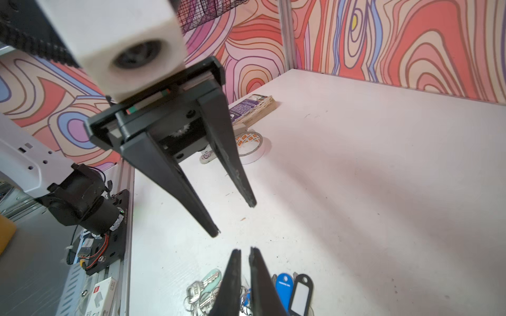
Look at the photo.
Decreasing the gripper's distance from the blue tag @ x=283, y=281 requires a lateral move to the right.
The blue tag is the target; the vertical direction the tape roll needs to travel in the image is down.
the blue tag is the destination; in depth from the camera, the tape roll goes closer
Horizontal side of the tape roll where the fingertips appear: left
